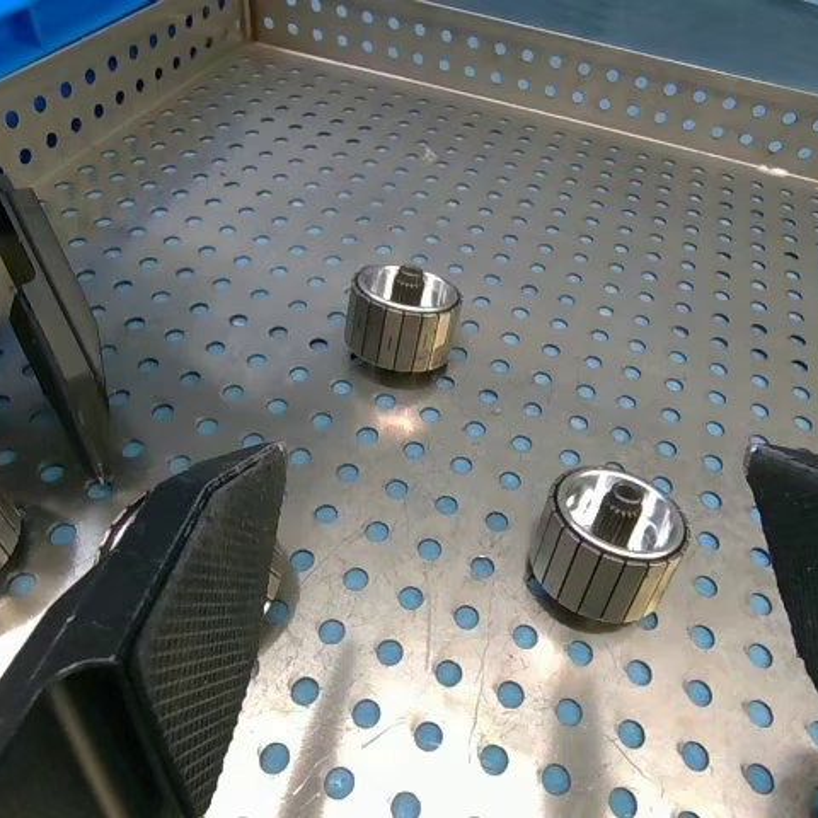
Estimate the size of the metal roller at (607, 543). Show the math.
Real size ≈ 3.7 cm
Edges: (579, 614), (634, 478)
Size in the image = √((634 - 579)² + (614 - 478)²) = 147 px
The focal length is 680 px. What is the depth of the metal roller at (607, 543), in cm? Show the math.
Distance from the camera = focal length × real size / size in the image = 680 × 3.7 / 147 = 17.1 cm
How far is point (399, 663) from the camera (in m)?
0.161
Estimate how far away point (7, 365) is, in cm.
20.7
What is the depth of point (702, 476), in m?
0.213
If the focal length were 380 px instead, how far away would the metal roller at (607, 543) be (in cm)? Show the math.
Distance from the camera = focal length × real size / size in the image = 380 × 3.7 / 147 = 9.6 cm
